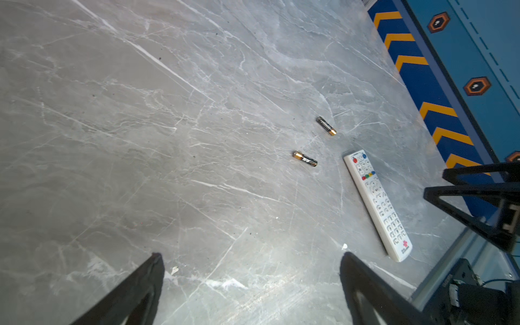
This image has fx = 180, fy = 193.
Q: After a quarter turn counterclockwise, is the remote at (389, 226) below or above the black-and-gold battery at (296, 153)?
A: above
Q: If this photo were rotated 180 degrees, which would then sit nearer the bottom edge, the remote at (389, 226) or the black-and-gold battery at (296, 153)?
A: the black-and-gold battery
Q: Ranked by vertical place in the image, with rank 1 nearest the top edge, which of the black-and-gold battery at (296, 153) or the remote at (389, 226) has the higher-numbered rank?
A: the remote
